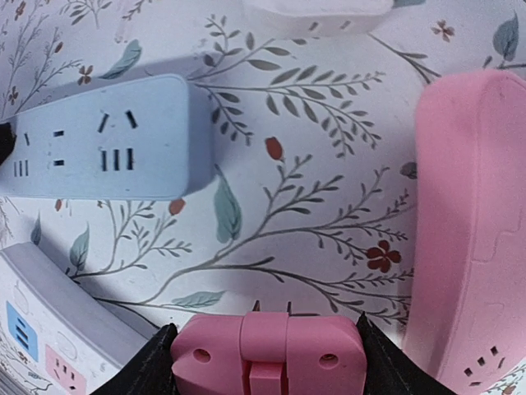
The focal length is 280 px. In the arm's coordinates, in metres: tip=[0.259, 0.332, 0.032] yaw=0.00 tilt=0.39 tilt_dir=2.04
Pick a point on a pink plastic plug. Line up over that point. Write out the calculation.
Pink plastic plug: at (267, 358)
Going straight down, the gripper lands at: (268, 339)
Offset right in the image ≈ 0.002 m
Offset up in the image ≈ 0.005 m (measured parallel to the ground, though from here the point appears below the landing spot)
Image right, in the arm's axes = (cos(yaw), sin(yaw)) = (cos(0.00), sin(0.00)) = (1.000, 0.000)
Image up, in the arm's axes = (-sin(yaw), cos(yaw)) = (0.000, 1.000)
Move = offset right × image right + offset up × image up = 0.002 × (1.000, 0.000) + 0.005 × (0.000, 1.000) = (0.002, 0.005) m
Goal = tip + move = (0.259, 0.332) + (0.002, 0.005) = (0.261, 0.337) m
Length of the move = √(0.002² + 0.005²) = 0.005 m
Lined up before the move (within 0.02 m)? 0.005 < 0.02, so yes
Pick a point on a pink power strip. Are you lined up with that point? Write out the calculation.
Pink power strip: at (472, 230)
Going straight down, the gripper lands at: (268, 339)
Offset right in the image ≈ 0.058 m
Offset up in the image ≈ 0.045 m
Image right, in the arm's axes = (cos(yaw), sin(yaw)) = (cos(0.00), sin(0.00)) = (1.000, 0.000)
Image up, in the arm's axes = (-sin(yaw), cos(yaw)) = (0.000, 1.000)
Move = offset right × image right + offset up × image up = 0.058 × (1.000, 0.000) + 0.045 × (0.000, 1.000) = (0.058, 0.045) m
Goal = tip + move = (0.259, 0.332) + (0.058, 0.045) = (0.317, 0.377) m
Length of the move = √(0.058² + 0.045²) = 0.073 m
Lined up (within 0.02 m)? 0.073 ≥ 0.02, so no
